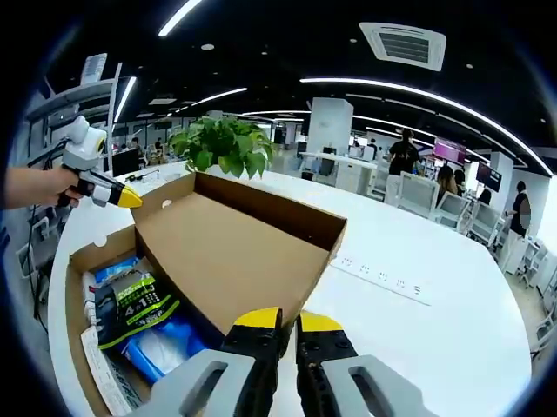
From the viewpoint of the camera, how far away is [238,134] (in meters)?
0.527

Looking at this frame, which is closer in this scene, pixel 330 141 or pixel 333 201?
pixel 333 201

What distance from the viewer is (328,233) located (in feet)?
0.661

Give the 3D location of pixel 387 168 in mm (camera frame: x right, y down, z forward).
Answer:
(1525, -822, 2402)

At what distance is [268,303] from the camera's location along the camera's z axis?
144mm

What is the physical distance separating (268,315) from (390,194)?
271.6 centimetres

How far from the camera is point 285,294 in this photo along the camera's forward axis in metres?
0.153

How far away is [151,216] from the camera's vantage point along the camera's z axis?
25.0cm

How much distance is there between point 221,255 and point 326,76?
171.38 inches

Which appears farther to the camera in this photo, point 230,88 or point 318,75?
point 230,88

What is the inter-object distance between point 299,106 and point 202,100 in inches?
128.60

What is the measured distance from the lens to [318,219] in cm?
20.5

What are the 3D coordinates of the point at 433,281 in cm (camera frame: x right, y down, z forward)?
(33.8, 13.3, 30.9)

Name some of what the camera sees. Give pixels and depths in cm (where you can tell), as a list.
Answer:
- packet (135, 300)
- plant (222, 146): 50.5 cm
- box (74, 287)

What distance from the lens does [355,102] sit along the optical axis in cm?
467.1

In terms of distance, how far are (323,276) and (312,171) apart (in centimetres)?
455.9

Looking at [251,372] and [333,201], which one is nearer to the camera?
[251,372]

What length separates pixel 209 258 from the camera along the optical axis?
0.604 feet
